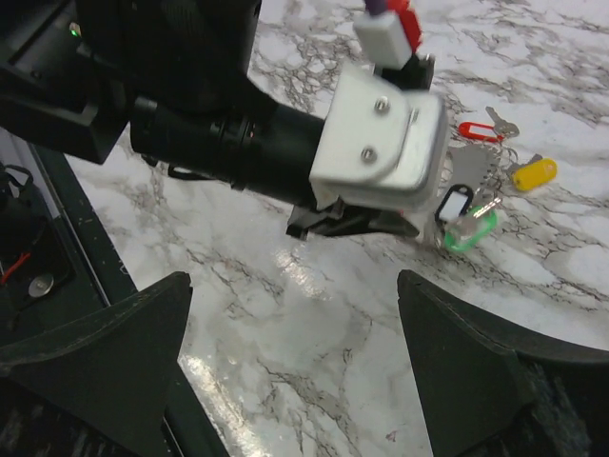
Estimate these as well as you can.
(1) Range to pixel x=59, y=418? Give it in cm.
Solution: 7cm.
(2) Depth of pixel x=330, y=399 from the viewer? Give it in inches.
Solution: I'd estimate 12in.
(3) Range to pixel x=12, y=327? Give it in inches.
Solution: Maybe 16in.
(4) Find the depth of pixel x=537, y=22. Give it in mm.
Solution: 494mm, roughly.
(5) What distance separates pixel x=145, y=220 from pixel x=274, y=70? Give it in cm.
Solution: Looks like 29cm.
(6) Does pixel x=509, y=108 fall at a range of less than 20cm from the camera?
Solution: nope
